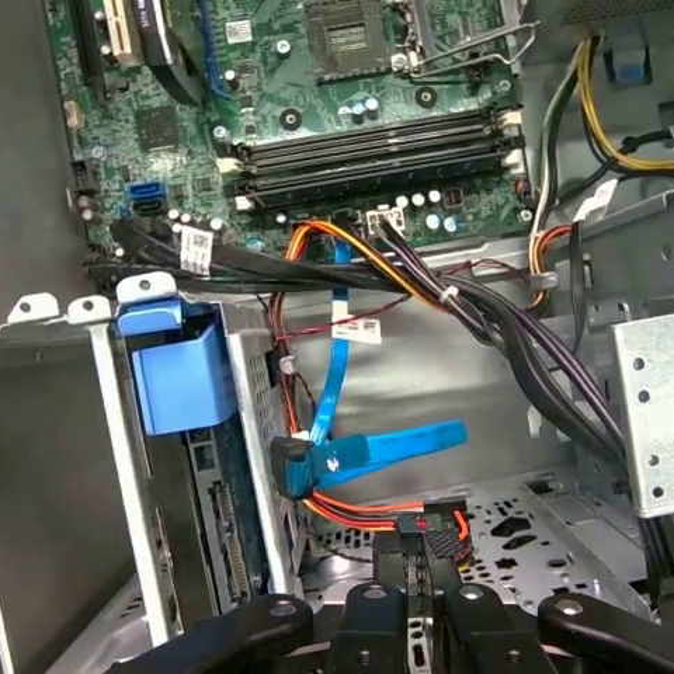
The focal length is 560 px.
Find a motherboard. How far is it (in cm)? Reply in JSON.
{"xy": [238, 120], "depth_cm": 30.1}
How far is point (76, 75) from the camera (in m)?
0.297
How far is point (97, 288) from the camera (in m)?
0.293
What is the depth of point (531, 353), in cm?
22.2
